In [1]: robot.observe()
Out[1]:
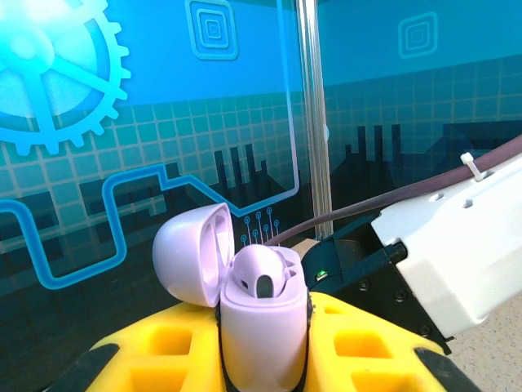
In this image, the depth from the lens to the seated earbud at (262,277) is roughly 0.071m.
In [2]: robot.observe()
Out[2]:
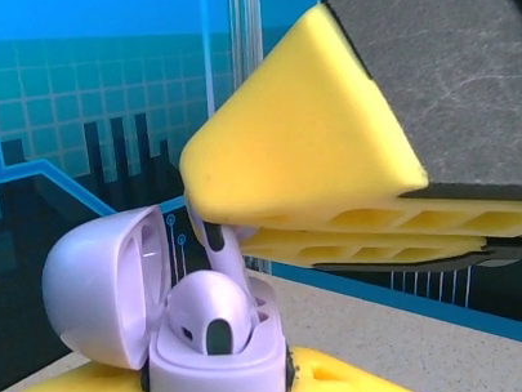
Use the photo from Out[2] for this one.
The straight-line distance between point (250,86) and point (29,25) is 0.571m.
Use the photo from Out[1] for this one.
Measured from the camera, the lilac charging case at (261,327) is 0.070m away.
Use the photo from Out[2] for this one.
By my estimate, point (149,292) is 0.080m from the camera.
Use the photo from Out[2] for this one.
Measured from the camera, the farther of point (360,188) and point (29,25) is point (29,25).
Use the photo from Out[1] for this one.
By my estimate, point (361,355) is 0.067m from the camera.
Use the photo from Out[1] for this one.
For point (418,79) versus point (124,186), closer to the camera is point (124,186).
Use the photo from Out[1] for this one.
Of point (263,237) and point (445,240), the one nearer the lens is point (445,240).
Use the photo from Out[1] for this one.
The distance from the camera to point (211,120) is 0.651m.
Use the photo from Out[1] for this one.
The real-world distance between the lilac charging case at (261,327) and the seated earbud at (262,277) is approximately 0.011m.
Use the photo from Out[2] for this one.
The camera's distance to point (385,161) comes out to 0.074m.
